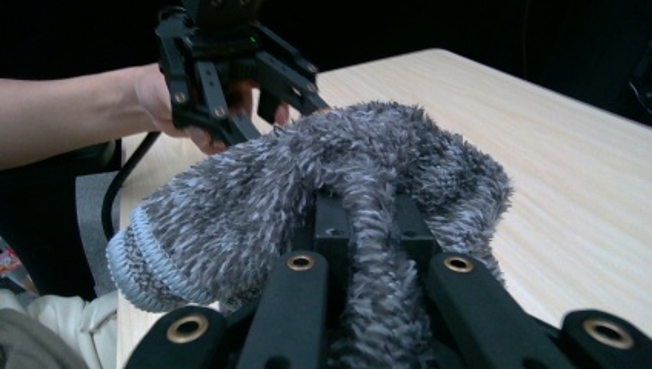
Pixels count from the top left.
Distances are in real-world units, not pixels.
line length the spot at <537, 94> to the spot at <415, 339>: 55.6 cm
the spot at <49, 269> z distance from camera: 44.0 cm
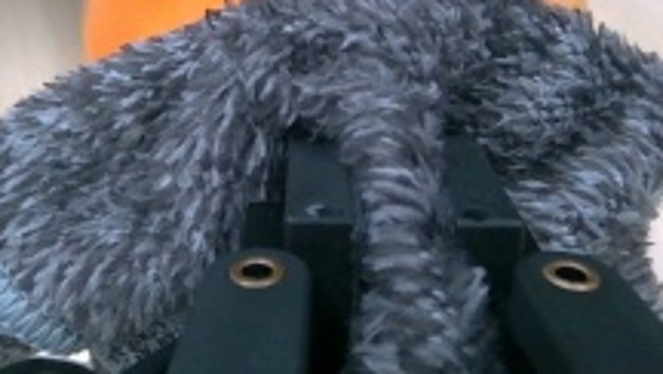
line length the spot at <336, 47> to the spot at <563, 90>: 3.1 cm
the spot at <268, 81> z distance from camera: 8.4 cm
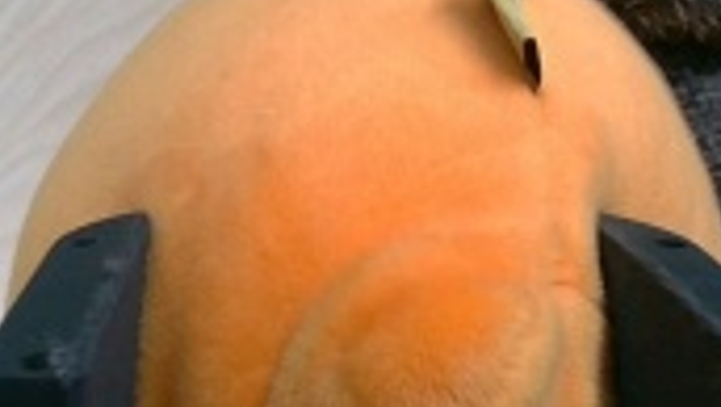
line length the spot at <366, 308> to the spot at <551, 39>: 3.5 cm
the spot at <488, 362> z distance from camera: 8.0 cm
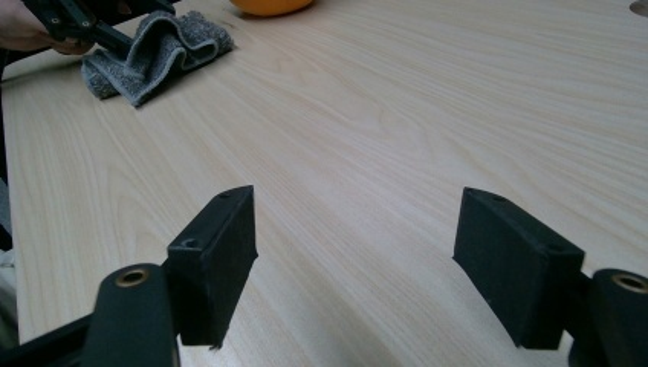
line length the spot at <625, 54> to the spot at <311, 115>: 24.6 cm
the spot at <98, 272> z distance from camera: 18.5 cm
